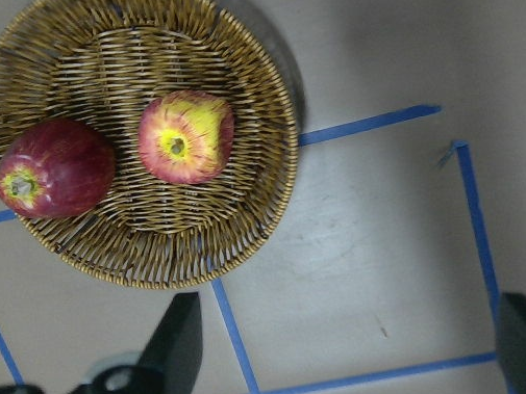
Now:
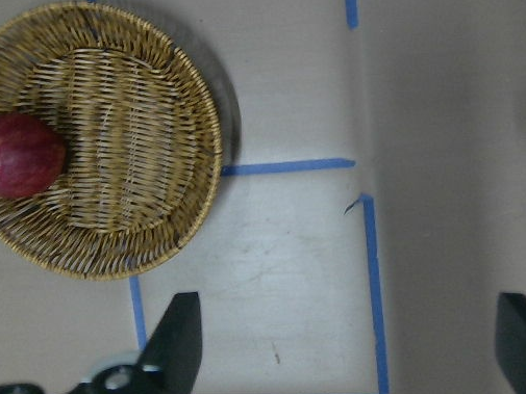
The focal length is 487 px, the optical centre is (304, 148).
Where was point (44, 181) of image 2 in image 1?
[102, 190]
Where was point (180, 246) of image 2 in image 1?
[266, 235]
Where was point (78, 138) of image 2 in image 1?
[124, 134]
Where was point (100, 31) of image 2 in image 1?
[125, 7]
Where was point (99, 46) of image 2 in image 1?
[126, 24]
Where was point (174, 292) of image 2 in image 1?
[260, 281]
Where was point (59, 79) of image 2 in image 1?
[88, 71]
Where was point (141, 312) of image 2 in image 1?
[228, 309]
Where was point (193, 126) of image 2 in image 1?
[251, 97]
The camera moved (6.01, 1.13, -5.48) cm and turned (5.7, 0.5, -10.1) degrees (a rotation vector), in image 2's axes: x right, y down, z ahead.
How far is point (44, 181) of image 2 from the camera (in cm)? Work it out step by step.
Same point in image 1: (102, 190)
Lens distortion: small
With the camera's turn undone = (102, 190) rotated by (-5.7, -0.5, 10.1) degrees = (86, 202)
Shift in x = 86 - 44 = 42 px
Pixels from centre = 86 - 304 = -218 px
Depth = (focal length * move right - pixels from centre * move ahead) / shift = (487 * 6.01 - (-218) * (-5.48)) / 42 = (2926.87 - 1194.64) / 42 = 1732.23 / 42 = 41.2 cm
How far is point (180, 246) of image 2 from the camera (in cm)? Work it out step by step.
Same point in image 1: (266, 235)
Lens distortion: small
With the camera's turn undone = (266, 235) rotated by (-5.7, -0.5, 10.1) degrees = (241, 277)
Shift in x = 241 - 180 = 61 px
Pixels from centre = 241 - 304 = -63 px
Depth = (focal length * move right - pixels from centre * move ahead) / shift = (487 * 6.01 - (-63) * (-5.48)) / 61 = (2926.87 - 345.24) / 61 = 2581.63 / 61 = 42.3 cm
